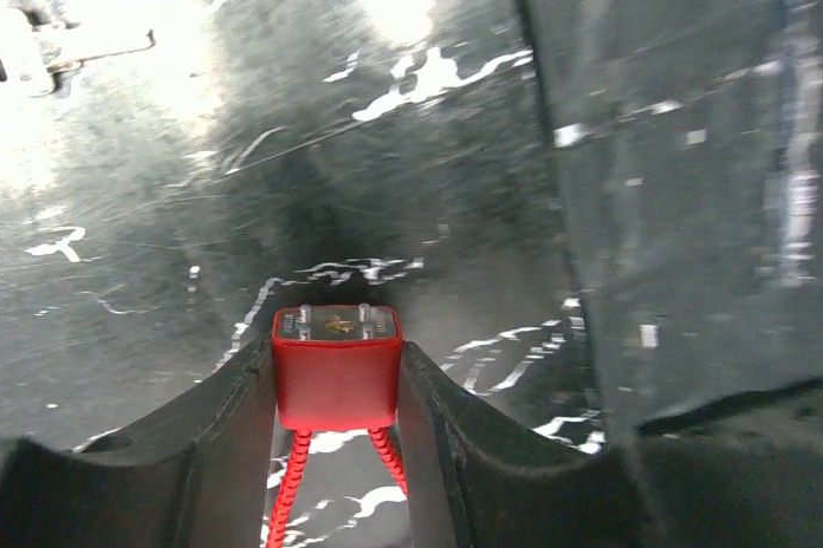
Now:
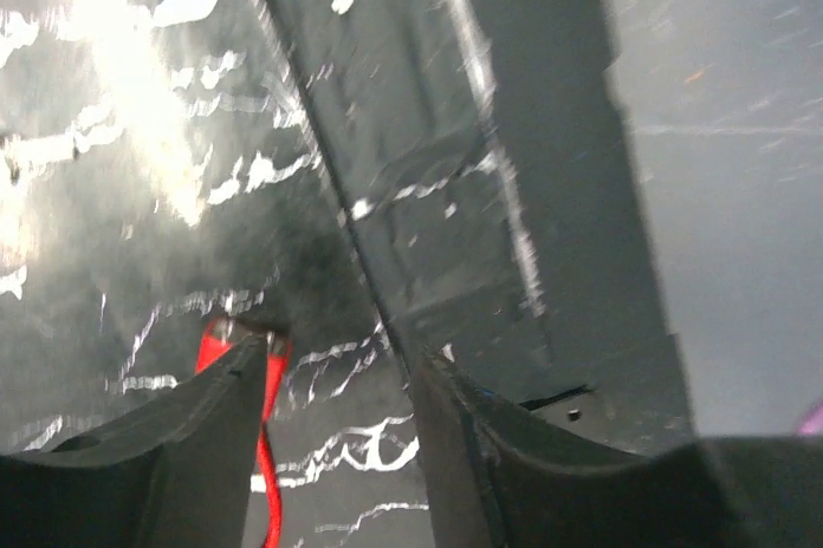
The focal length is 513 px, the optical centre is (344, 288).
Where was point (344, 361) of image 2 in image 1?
[522, 345]
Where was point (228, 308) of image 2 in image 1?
[372, 277]
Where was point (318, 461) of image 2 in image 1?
hidden
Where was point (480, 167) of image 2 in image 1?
[759, 68]
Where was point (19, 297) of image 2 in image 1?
[74, 262]
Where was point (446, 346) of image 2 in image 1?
[648, 326]
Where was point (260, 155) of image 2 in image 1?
[438, 51]
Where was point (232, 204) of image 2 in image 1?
[388, 127]
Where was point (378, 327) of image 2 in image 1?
[570, 302]
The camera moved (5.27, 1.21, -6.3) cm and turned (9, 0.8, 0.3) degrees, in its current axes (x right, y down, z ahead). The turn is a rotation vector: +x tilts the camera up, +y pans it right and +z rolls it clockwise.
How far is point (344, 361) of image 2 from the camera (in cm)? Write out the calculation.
Same point in image 1: (522, 345)
Lens distortion: small
With the camera's turn undone = (522, 345) rotated by (-9, -0.8, -0.3) degrees = (520, 427)
Parallax in x = 520 - 344 = 176 px
Pixels from centre = 520 - 344 = 176 px
Depth = (focal length * move right - pixels from centre * move ahead) / parallax = (513 * 5.27 - 176 * (-6.3)) / 176 = (2703.51 - (-1108.8)) / 176 = 3812.31 / 176 = 21.7 cm
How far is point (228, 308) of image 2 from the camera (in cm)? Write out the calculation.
Same point in image 1: (372, 277)
Lens distortion: small
With the camera's turn undone = (372, 277) rotated by (-9, -0.8, -0.3) degrees = (365, 358)
Parallax in x = 365 - 228 = 137 px
Pixels from centre = 365 - 344 = 21 px
Depth = (focal length * move right - pixels from centre * move ahead) / parallax = (513 * 5.27 - 21 * (-6.3)) / 137 = (2703.51 - (-132.3)) / 137 = 2835.81 / 137 = 20.7 cm
